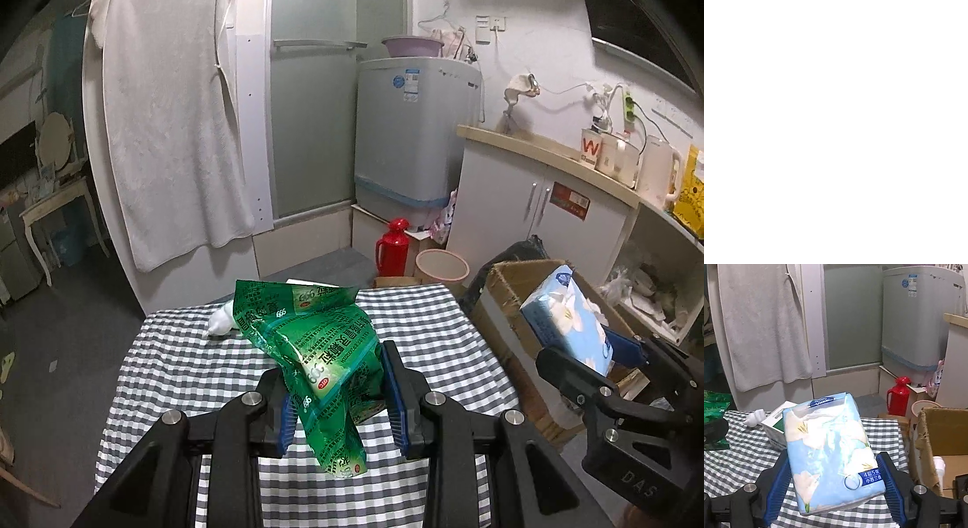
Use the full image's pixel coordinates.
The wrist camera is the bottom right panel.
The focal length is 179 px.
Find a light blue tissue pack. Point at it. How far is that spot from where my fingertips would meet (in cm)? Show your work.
Where the fingertips would meet: pixel (837, 457), depth ~ 12.9 cm
Light blue tissue pack: pixel (830, 454), depth ~ 10.0 cm
Forward = object depth - fingertip depth = 10.0 - 12.9 = -2.9 cm
Right of the fingertips ~ -0.4 cm
Down from the fingertips ~ -1.0 cm
Distance = sqrt(forward**2 + right**2 + down**2) = sqrt((-2.9)**2 + (-0.4)**2 + (-1.0)**2) = 3.1 cm
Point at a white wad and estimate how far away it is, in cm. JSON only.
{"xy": [755, 417], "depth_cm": 44.8}
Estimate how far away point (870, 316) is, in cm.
119.5
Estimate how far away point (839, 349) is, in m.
1.28
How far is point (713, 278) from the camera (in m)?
0.67
